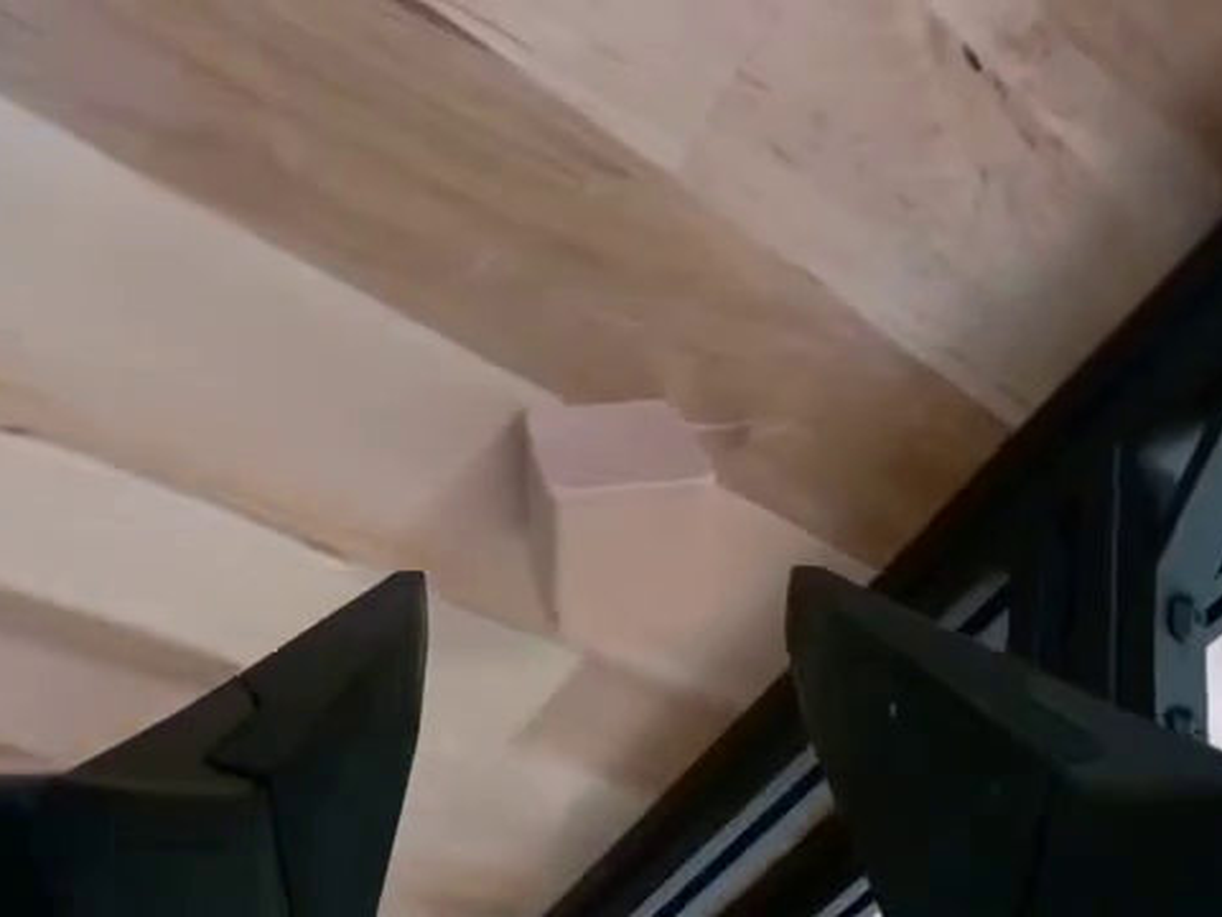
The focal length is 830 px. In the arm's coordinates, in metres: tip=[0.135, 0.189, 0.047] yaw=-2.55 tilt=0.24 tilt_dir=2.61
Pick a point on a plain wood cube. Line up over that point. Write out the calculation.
Plain wood cube: at (619, 497)
Going straight down, the gripper lands at: (560, 388)
Error right in the picture ≈ 0.007 m
Error up in the picture ≈ -0.009 m
Picture right, in the arm's axes = (cos(yaw), sin(yaw)) = (cos(-2.55), sin(-2.55)) = (-0.830, -0.558)
Picture up, in the arm's axes = (-sin(yaw), cos(yaw)) = (0.558, -0.830)
Move = error right · picture right + error up · picture up = 0.007 · (-0.830, -0.558) + (-0.009) · (0.558, -0.830) = (-0.011, 0.004) m
Goal = tip + move = (0.135, 0.189) + (-0.011, 0.004) = (0.124, 0.193) m
Length of the move = √((-0.011)² + 0.004²) = 0.012 m
Lined up already (within 0.02 m)? 0.012 < 0.02, so yes
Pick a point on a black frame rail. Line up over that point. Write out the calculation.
Black frame rail: at (1134, 587)
Going straight down, the gripper lands at: (560, 388)
Error right in the picture ≈ 0.099 m
Error up in the picture ≈ -0.023 m
Picture right, in the arm's axes = (cos(yaw), sin(yaw)) = (cos(-2.55), sin(-2.55)) = (-0.830, -0.558)
Picture up, in the arm's axes = (-sin(yaw), cos(yaw)) = (0.558, -0.830)
Move = error right · picture right + error up · picture up = 0.099 · (-0.830, -0.558) + (-0.023) · (0.558, -0.830) = (-0.095, -0.036) m
Goal = tip + move = (0.135, 0.189) + (-0.095, -0.036) = (0.040, 0.153) m
Length of the move = √((-0.095)² + (-0.036)²) = 0.102 m
Lined up already (within 0.02 m)? 0.102 ≥ 0.02, so no
